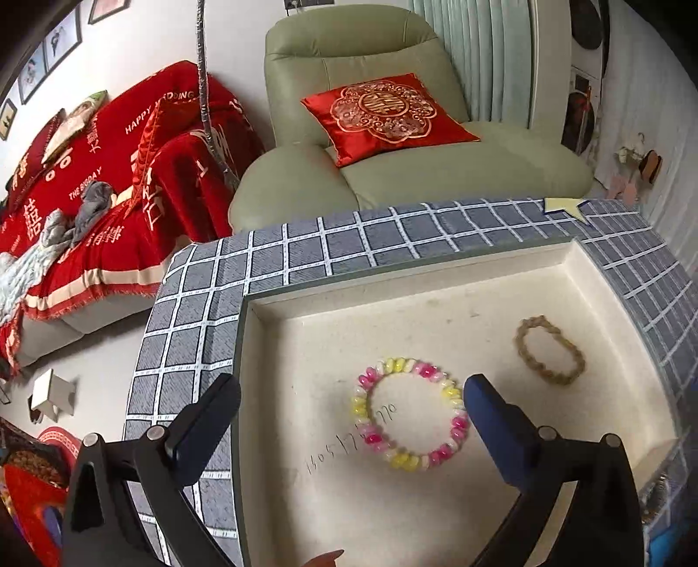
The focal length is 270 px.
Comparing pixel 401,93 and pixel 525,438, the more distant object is pixel 401,93.
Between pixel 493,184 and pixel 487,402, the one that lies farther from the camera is pixel 493,184.
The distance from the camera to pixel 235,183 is 607 millimetres.
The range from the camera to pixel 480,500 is 105 millimetres.
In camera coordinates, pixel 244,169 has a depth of 942 millimetres.
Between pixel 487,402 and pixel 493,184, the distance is 544 millimetres.
